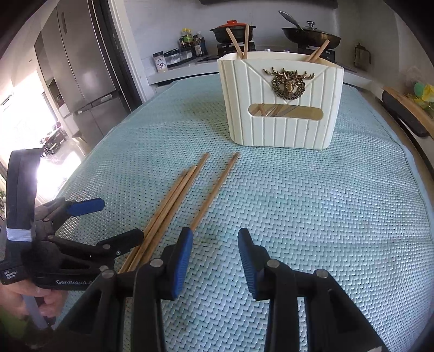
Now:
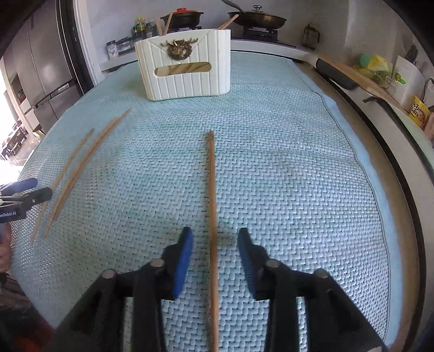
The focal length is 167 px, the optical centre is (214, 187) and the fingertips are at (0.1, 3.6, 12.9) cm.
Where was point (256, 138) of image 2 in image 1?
[371, 227]
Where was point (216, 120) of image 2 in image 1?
[334, 198]
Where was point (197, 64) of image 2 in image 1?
[307, 109]
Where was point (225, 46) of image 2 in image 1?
[339, 89]
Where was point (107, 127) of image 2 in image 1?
[183, 181]
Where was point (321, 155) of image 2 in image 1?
[412, 240]
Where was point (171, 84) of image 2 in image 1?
[269, 128]
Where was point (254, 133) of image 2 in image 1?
[369, 218]
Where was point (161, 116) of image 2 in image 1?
[264, 178]
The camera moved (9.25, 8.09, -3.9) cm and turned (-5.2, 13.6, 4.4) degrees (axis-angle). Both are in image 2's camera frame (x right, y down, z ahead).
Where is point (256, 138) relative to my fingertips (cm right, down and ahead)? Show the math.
In image 1: (371, 227)
Lens distortion: too large to triangulate
Depth by eye ≈ 19.9 cm
Right of the camera ≈ 5.3 cm
Down from the camera ≈ -6.2 cm
From the fingertips = (right, down, depth) - fingertips = (5.3, -6.2, 19.9) - (0.1, 3.6, 12.9) = (5.2, -9.8, 7.0) cm
Between the fingers? no
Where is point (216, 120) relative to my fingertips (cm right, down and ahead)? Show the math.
In image 1: (334, 198)
Lens distortion: too large to triangulate
Depth by eye ≈ 22.0 cm
Right of the camera ≈ 0.2 cm
Down from the camera ≈ -9.4 cm
From the fingertips = (right, down, depth) - fingertips = (0.2, -9.4, 22.0) - (0.1, 3.6, 12.9) = (0.1, -13.0, 9.1) cm
Between the fingers? no
